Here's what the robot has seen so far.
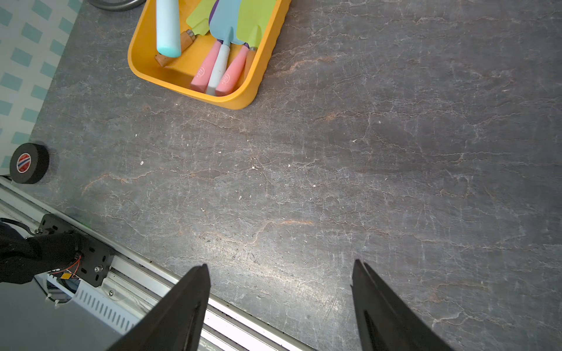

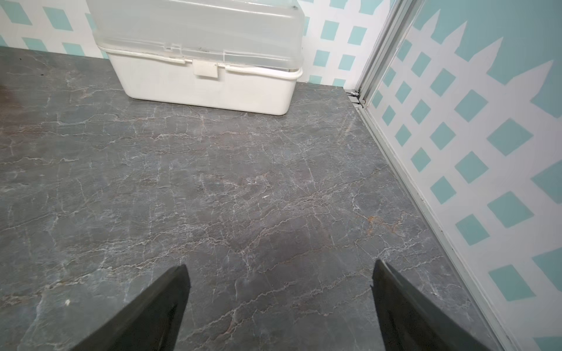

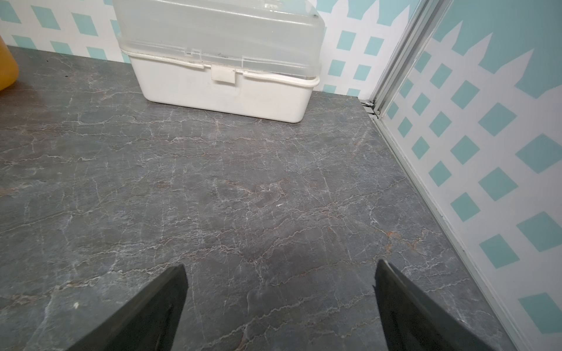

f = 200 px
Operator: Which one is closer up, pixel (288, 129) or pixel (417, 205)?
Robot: pixel (417, 205)
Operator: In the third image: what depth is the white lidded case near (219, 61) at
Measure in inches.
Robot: roughly 10.1 inches
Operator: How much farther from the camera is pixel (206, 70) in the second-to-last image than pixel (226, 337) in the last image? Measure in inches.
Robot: 4.8 inches
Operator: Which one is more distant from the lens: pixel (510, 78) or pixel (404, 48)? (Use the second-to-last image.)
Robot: pixel (404, 48)
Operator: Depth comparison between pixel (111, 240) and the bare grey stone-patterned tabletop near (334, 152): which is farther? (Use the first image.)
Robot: pixel (111, 240)
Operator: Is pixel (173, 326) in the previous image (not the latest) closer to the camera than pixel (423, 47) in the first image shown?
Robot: yes
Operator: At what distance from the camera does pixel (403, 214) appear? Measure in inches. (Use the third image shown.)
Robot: roughly 9.8 inches
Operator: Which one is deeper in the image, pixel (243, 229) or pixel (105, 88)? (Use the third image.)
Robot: pixel (105, 88)
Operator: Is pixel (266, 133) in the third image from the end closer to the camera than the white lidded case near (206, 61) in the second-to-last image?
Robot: no
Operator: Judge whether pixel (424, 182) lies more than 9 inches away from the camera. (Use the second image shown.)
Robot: yes
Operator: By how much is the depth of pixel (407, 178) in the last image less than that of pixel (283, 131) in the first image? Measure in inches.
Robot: 2.3 inches
